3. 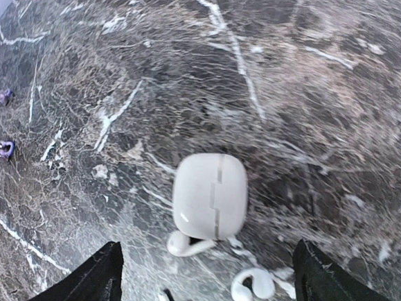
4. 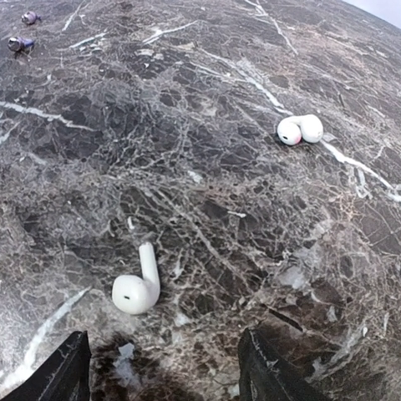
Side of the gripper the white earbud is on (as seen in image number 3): right
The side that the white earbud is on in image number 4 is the left.
